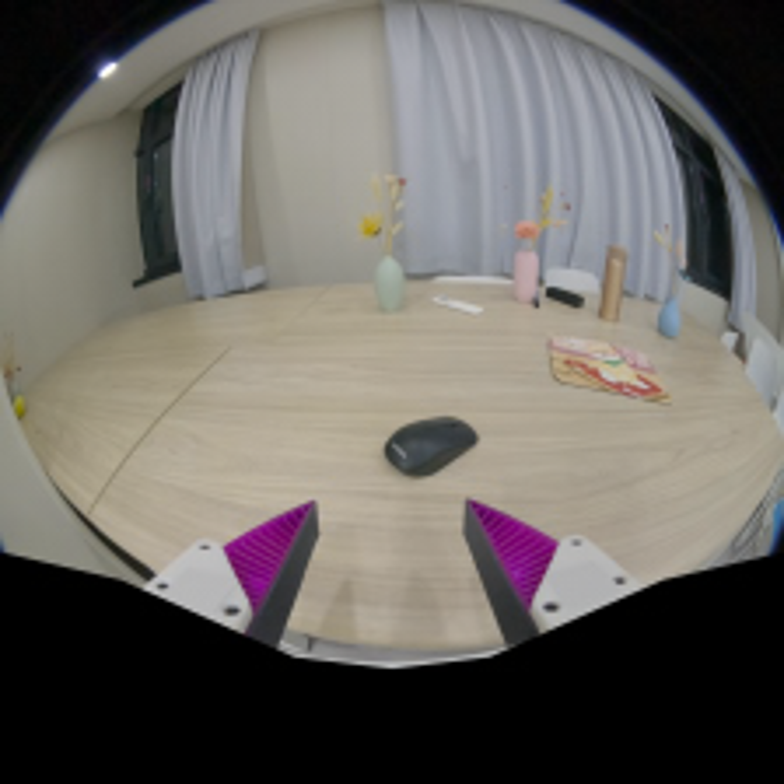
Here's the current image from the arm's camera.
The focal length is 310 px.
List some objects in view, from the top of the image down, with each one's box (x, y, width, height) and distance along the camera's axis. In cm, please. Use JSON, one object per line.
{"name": "yellow flower", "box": [360, 214, 22, 24], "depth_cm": 60.5}
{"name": "pink flower", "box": [514, 220, 25, 22], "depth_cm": 63.8}
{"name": "gold bottle", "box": [598, 245, 28, 77], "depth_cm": 57.4}
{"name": "pink vase", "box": [514, 252, 25, 52], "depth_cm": 71.0}
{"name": "green vase", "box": [374, 256, 32, 56], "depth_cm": 67.9}
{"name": "white chair", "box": [546, 266, 52, 28], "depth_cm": 120.6}
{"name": "black computer mouse", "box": [385, 416, 95, 60], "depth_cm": 30.8}

